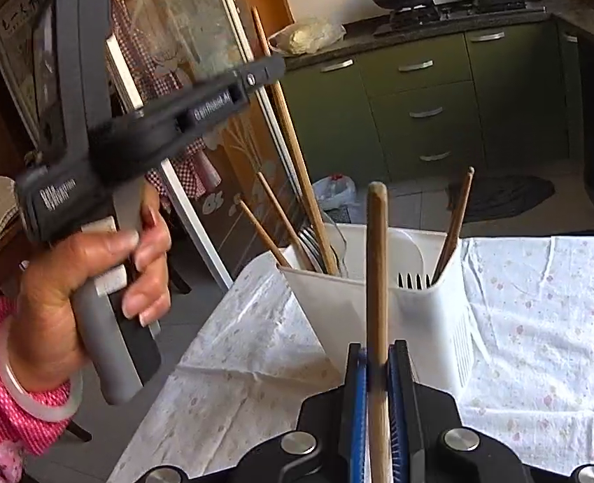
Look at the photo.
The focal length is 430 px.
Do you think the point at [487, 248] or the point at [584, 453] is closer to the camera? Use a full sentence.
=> The point at [487, 248] and the point at [584, 453] differ in depth, and the closer of them is the point at [584, 453].
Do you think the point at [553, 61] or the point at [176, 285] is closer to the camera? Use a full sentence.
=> The point at [553, 61] and the point at [176, 285] differ in depth, and the closer of them is the point at [553, 61].
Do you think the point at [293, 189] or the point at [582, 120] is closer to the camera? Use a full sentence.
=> The point at [293, 189] and the point at [582, 120] differ in depth, and the closer of them is the point at [582, 120].
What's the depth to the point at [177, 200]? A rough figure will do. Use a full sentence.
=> Along the camera's viewing axis, the point at [177, 200] is 1.3m out.
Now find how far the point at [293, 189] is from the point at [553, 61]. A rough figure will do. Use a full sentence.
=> The real-world distance between the point at [553, 61] and the point at [293, 189] is approximately 1.3m.
